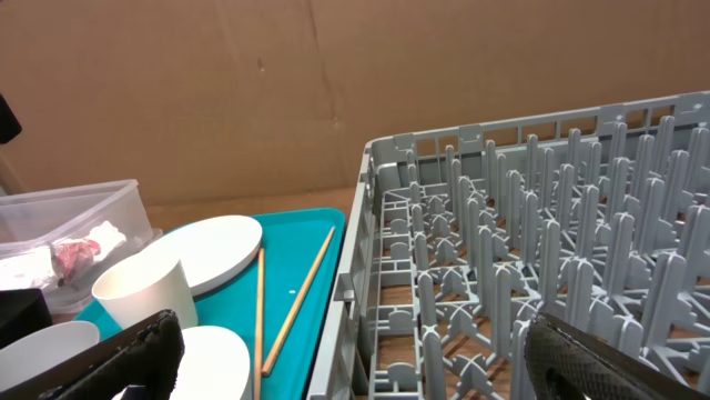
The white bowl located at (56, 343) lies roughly 39.8 cm from the fingertips.
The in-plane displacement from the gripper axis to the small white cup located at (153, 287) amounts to 17.7 cm to the left and 13.2 cm down.
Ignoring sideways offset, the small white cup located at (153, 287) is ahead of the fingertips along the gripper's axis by 18.3 cm.
